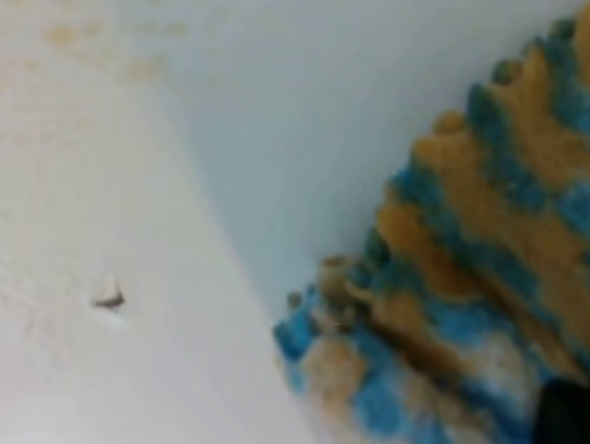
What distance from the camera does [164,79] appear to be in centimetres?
14.4

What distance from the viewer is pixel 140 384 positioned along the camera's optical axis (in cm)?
15.9

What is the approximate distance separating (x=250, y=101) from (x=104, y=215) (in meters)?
0.039

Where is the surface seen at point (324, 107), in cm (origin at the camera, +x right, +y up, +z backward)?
(0.6, 2.3, -14.3)

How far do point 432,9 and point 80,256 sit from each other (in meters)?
0.087

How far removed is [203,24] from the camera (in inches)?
5.56

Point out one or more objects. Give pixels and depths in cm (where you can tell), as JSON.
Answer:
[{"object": "rag", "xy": [508, 267]}, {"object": "small pale crumb", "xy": [108, 293], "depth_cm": 15.5}]

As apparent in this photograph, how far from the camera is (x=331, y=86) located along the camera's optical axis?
0.142m

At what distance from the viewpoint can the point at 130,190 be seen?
14.9cm

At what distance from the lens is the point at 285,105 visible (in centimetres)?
14.4

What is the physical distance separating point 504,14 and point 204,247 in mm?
75

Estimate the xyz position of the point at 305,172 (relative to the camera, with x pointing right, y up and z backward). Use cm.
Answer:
(0.2, 1.0, -14.6)

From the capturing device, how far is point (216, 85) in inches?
5.65

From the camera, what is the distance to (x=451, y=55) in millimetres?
140

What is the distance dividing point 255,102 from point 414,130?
1.27 inches
